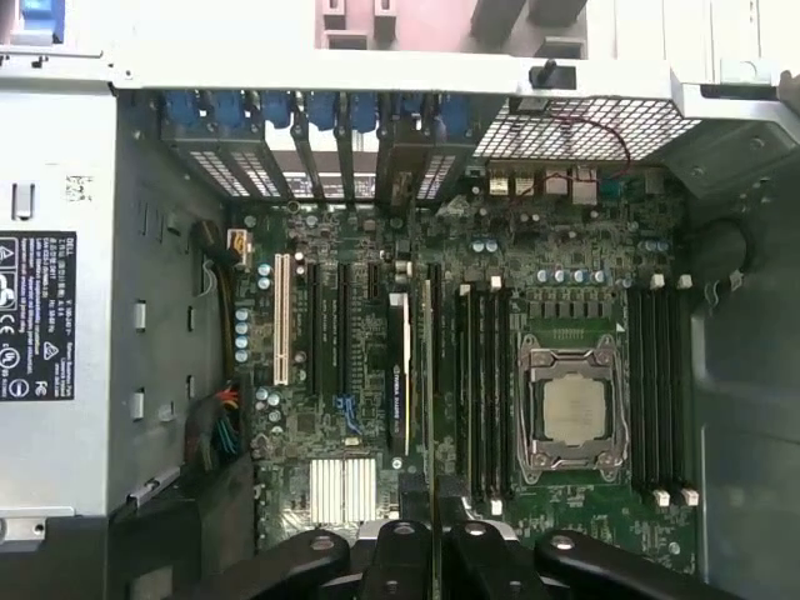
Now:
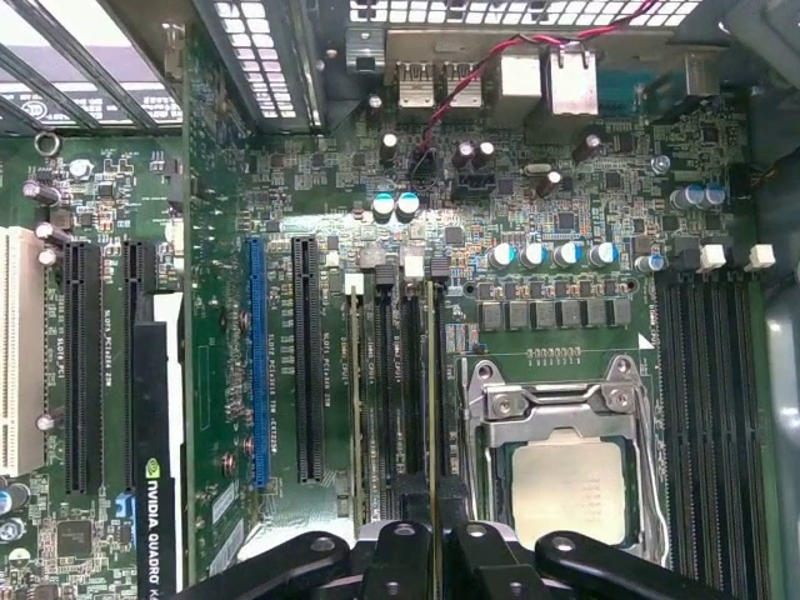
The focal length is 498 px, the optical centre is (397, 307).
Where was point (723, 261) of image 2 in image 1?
[663, 284]
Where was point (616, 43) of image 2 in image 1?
[608, 165]
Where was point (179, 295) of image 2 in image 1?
[405, 294]
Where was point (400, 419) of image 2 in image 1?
[483, 364]
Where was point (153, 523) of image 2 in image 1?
[396, 392]
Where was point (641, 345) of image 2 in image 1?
[618, 329]
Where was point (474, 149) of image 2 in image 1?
[529, 218]
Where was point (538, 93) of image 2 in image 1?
[565, 192]
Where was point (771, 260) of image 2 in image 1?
[690, 284]
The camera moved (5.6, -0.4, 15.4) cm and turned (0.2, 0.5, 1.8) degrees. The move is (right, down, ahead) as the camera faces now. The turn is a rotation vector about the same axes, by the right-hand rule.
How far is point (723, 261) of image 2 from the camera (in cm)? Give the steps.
Match in image 1: (663, 284)
Lens distortion: small
Corrected for the turn = (663, 284) rotated by (-0.2, -0.5, -1.8) degrees = (657, 278)
Parallax in x = 657 - 723 = -66 px
Pixels from centre = 657 - 397 = 260 px
Depth = (focal length * move right - pixels from centre * move ahead) / parallax = (498 * 5.6 - 260 * 15.4) / (-66) = (2788.8 - 4004) / (-66) = -1215.2 / (-66) = 18.4 cm
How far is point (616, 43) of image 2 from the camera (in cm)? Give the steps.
Match in image 1: (608, 165)
Lens distortion: small
Corrected for the turn = (608, 165) rotated by (-0.2, -0.5, -1.8) degrees = (598, 161)
Parallax in y = 161 - 43 = 118 px
Pixels from centre = 161 - 307 = -146 px
Depth = (focal length * move down - pixels from centre * move ahead) / parallax = (498 * (-0.4) - (-146) * 15.4) / 118 = (-199.2 - (-2248.4)) / 118 = 2049.2 / 118 = 17.4 cm
